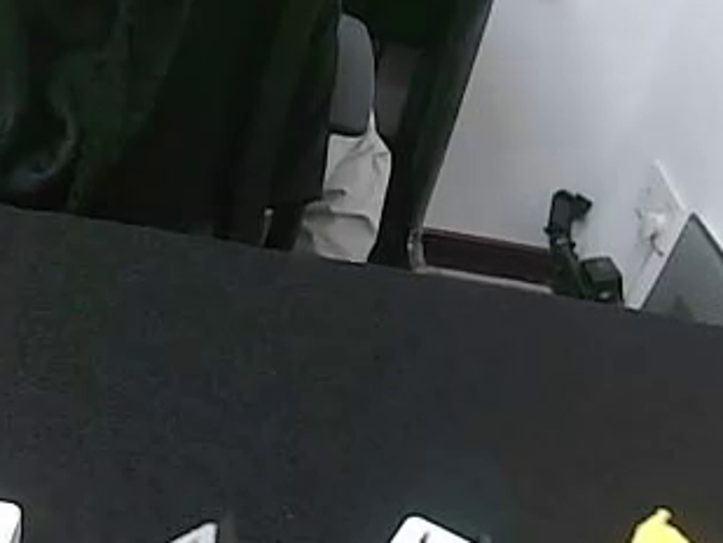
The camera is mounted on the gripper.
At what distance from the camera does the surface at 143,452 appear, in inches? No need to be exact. 14
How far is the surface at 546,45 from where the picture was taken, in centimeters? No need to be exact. 148
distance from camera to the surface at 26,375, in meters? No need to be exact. 0.38
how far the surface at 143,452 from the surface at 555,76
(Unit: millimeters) 1227
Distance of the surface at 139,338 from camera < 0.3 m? No.
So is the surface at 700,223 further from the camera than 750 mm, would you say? Yes.
